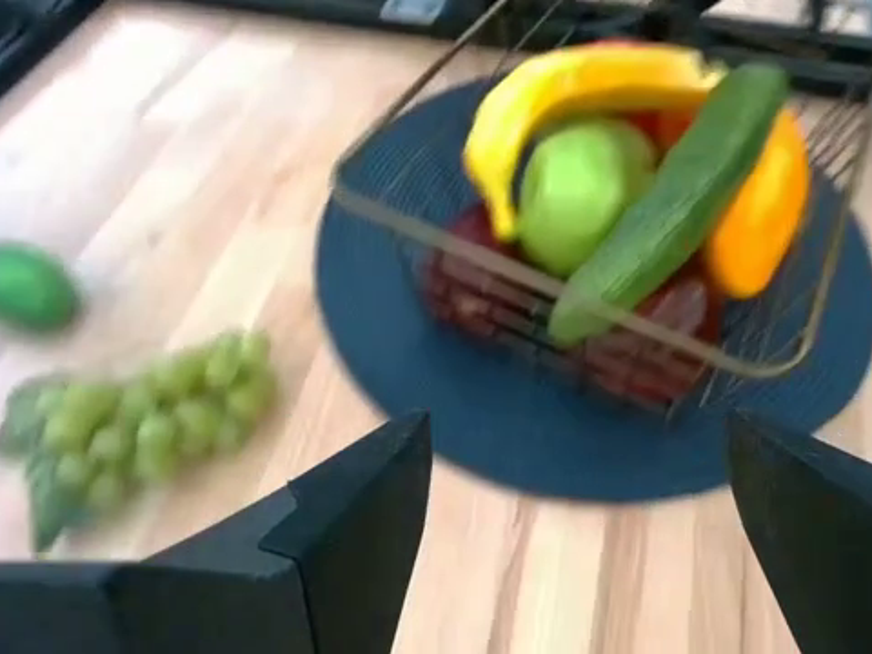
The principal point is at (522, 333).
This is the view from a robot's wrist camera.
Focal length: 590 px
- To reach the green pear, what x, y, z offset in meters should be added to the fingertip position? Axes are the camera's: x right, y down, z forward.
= (0.024, -0.103, 0.179)
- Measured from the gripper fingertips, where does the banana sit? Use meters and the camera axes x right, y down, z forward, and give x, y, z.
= (0.020, -0.161, 0.222)
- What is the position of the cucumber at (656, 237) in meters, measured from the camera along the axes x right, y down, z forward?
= (0.060, -0.043, 0.263)
